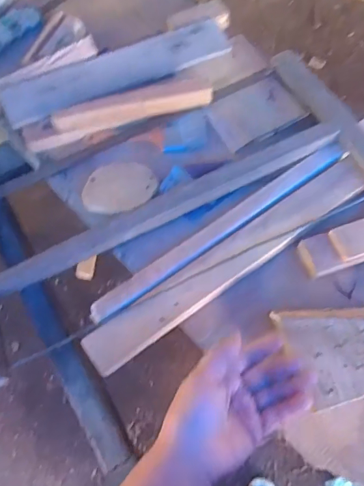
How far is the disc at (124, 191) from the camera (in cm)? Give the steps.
Opposite edges: (81, 195), (158, 179)
Real span ≈ 11.3 cm
Apparent span = √((158 − 81)² + (195 − 179)²) = 79 px
Focal length ≈ 440 px
Distance = focal length × real span ÷ apparent span = 440 × 11.3 ÷ 79 = 62.9 cm
